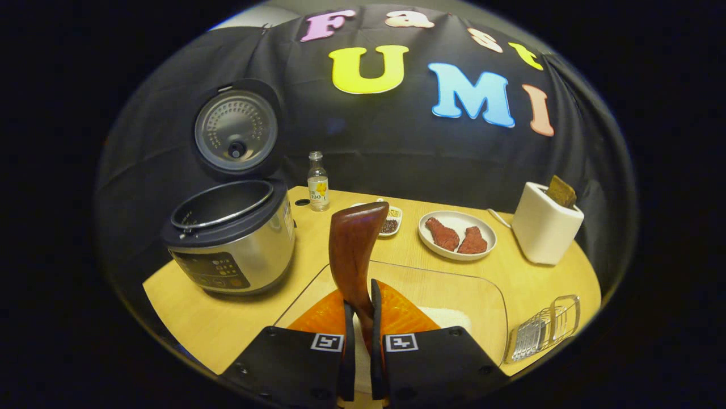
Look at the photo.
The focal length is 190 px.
Give me the depth of the rice cooker at (233, 232). Measure in m.
0.187 m.
distance from camera to the little bottle at (317, 184)? Measure in m.
0.538 m.
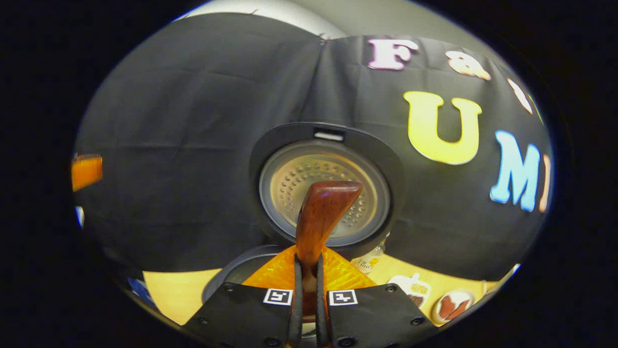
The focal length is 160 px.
Give me the depth of the lid at (286, 184). Measure in m.
0.200 m.
distance from camera to pixel (180, 231)? Measure in m.
0.512 m.
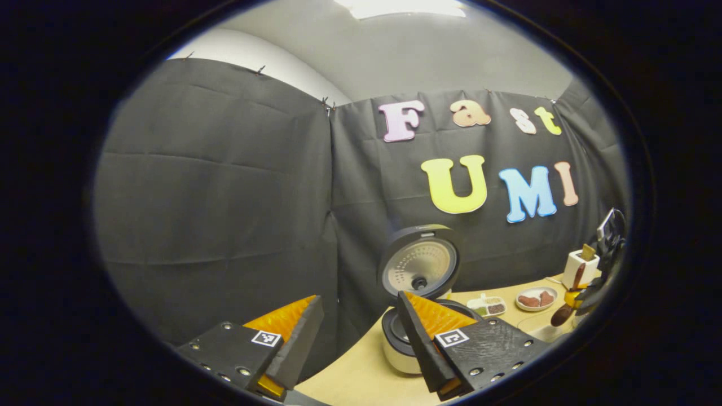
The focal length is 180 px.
Give me the depth of the rice cooker at (420, 282). Measure in m.
0.435 m.
distance from camera to pixel (399, 255)? Measure in m.
0.415 m.
